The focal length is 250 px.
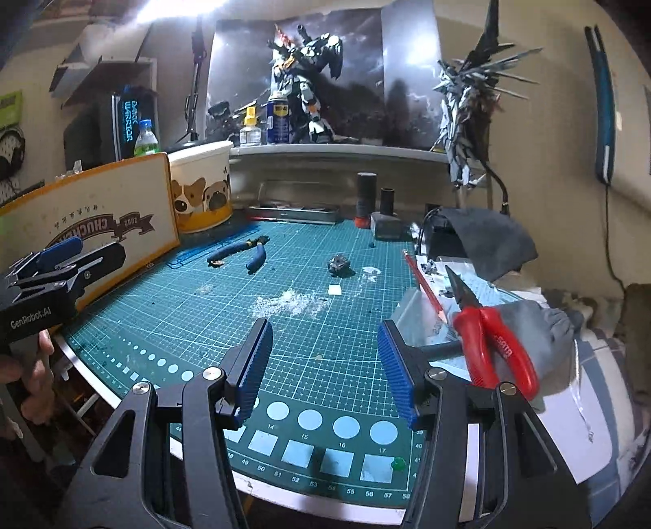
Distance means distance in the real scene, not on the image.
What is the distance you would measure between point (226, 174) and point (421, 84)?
0.426m

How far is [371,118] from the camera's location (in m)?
0.499

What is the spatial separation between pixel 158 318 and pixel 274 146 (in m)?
0.365

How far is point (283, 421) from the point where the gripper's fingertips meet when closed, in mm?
66

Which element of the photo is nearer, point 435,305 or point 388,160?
point 435,305

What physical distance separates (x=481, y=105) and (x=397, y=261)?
0.386 m

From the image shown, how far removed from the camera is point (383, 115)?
19.24 inches

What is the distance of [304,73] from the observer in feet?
1.339

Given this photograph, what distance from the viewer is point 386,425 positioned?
12.7 centimetres

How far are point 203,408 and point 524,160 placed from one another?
0.701m

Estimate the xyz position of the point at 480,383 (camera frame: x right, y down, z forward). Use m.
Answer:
(0.106, 0.082, 0.130)

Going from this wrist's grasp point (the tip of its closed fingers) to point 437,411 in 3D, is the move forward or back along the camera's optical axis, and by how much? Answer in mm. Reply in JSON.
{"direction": "back", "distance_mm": 70}

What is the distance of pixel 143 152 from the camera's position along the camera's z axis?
0.400 metres

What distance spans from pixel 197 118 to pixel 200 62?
18.1cm

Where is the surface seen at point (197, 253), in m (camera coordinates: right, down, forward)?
(-0.187, -0.013, 0.342)

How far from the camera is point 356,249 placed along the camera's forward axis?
1.173 ft

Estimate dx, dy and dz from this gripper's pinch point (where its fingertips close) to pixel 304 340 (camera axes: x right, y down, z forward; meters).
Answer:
(-0.017, 0.027, 0.068)

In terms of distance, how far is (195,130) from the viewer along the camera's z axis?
55.2 centimetres

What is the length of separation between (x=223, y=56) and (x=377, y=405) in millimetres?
733

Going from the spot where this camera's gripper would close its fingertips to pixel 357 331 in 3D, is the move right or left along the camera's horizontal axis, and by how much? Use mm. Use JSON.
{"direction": "right", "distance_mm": 27}

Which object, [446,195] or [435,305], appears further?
[446,195]

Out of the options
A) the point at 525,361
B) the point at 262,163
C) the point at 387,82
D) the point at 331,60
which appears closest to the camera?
the point at 525,361

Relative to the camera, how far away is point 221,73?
452mm

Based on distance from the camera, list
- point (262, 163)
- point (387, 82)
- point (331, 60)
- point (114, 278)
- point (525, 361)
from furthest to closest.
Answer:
point (262, 163) → point (387, 82) → point (331, 60) → point (114, 278) → point (525, 361)

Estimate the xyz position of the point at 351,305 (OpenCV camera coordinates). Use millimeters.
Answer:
(27, 42, 239)

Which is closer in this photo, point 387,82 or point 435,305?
point 435,305

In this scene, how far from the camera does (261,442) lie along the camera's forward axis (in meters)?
0.116
